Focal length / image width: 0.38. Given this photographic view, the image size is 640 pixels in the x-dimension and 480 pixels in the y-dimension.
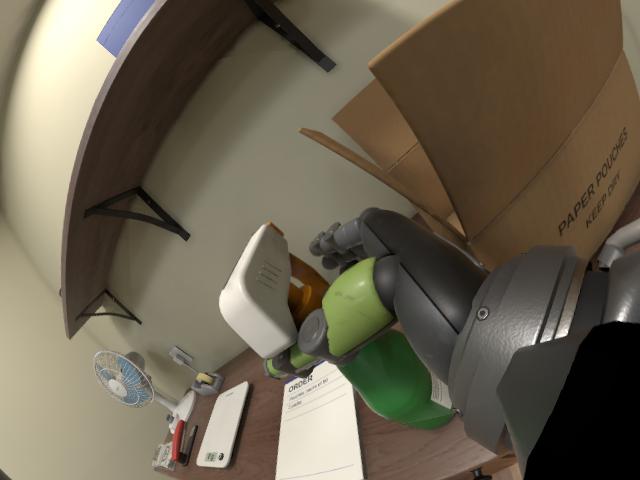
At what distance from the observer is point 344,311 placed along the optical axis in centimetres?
9.0

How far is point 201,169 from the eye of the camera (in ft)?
1.49

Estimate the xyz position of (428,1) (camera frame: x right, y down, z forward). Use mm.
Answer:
(217, -478, 281)

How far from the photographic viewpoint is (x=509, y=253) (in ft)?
0.42

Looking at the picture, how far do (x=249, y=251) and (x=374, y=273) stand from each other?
0.246 ft

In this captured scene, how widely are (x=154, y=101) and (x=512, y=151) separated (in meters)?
0.47

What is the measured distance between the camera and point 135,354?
668 millimetres

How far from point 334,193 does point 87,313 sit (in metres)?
0.92

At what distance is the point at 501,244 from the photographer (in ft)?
0.42

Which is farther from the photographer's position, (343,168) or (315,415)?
(343,168)

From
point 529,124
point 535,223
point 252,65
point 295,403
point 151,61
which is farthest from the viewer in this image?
point 252,65

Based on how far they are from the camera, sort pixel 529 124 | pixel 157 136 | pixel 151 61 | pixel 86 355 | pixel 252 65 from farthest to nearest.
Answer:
pixel 86 355 > pixel 157 136 > pixel 252 65 > pixel 151 61 > pixel 529 124

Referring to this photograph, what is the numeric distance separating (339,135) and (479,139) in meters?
0.38

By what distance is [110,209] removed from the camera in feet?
1.19

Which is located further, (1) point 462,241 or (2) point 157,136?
(2) point 157,136

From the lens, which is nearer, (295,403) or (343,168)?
(295,403)

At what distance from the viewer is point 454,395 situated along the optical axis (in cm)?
4.8

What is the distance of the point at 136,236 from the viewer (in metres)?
0.53

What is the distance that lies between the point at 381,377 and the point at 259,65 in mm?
500

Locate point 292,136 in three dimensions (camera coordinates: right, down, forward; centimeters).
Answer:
(-5.1, -19.4, 42.4)

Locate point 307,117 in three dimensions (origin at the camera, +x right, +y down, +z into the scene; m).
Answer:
(-0.023, -0.226, 0.408)

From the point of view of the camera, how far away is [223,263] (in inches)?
21.58

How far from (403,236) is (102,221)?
0.61m
